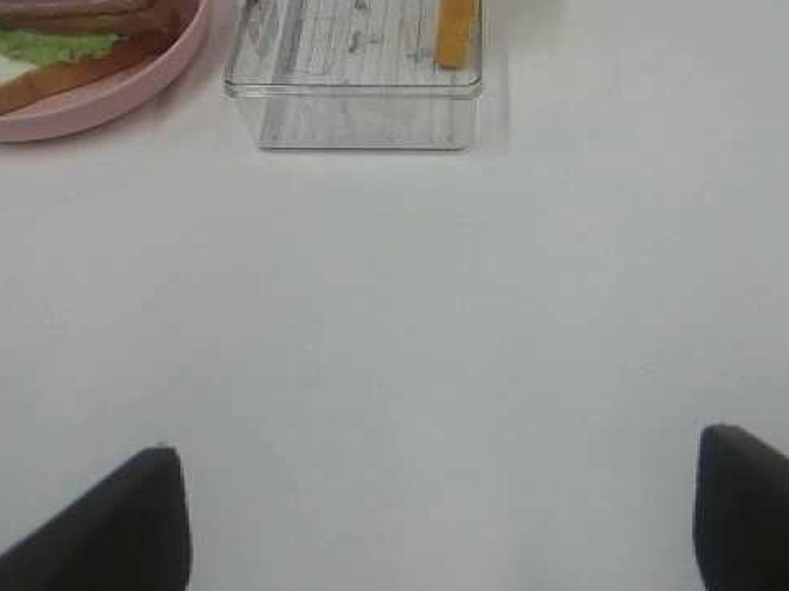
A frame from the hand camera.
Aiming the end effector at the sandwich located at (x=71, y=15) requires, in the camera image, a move up.
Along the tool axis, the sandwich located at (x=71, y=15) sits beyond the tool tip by 38.6 cm.
